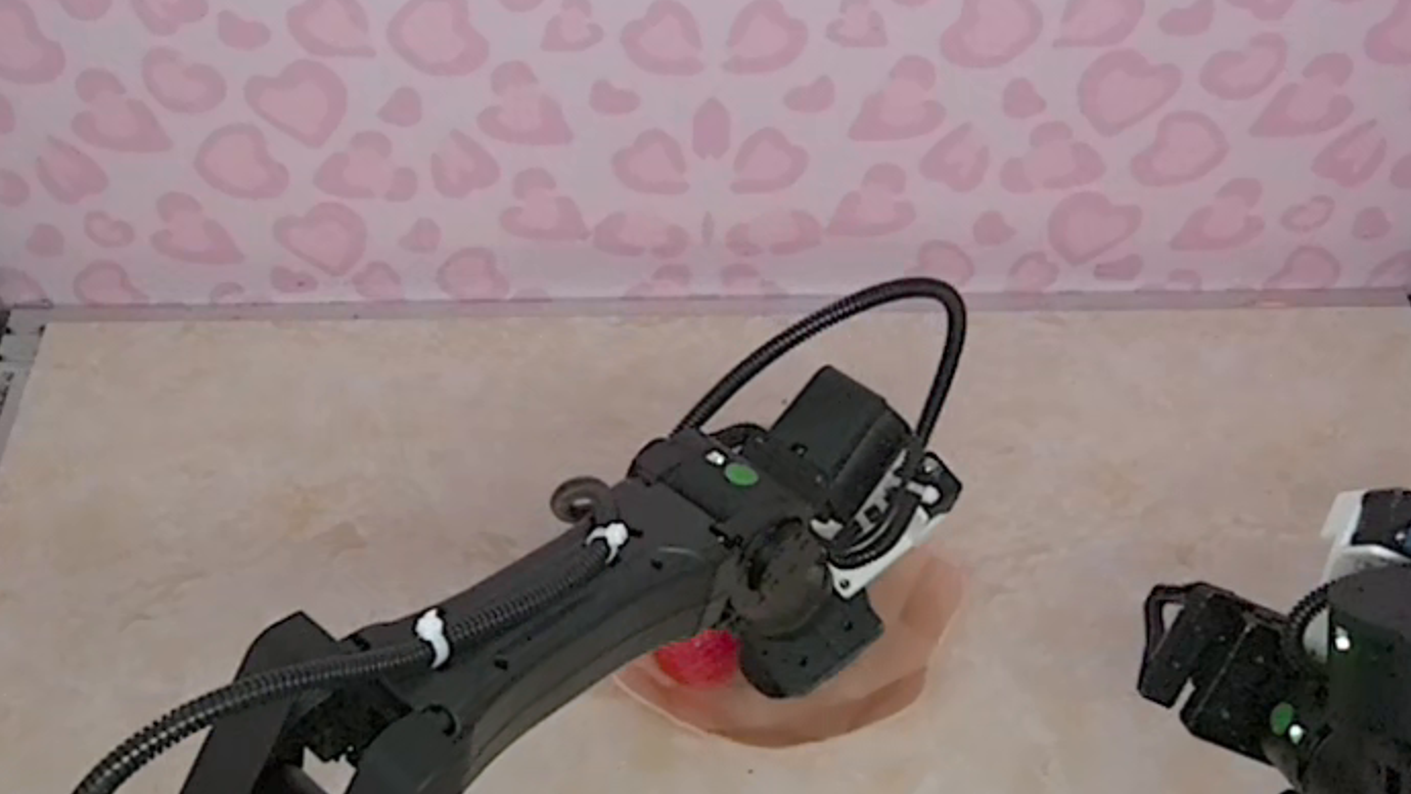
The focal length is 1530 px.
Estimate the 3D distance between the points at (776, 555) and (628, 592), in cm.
8.9
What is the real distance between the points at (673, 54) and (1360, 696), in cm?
65.9
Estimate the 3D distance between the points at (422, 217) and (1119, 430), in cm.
56.6
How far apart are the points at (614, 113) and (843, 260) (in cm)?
23.2
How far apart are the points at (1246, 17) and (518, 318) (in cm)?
58.3
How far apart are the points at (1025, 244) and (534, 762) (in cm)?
58.1
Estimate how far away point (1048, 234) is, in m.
1.221
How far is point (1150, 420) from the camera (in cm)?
117.0
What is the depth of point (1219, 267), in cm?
124.9
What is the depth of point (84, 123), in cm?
113.8
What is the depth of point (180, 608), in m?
1.060
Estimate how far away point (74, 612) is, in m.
1.061
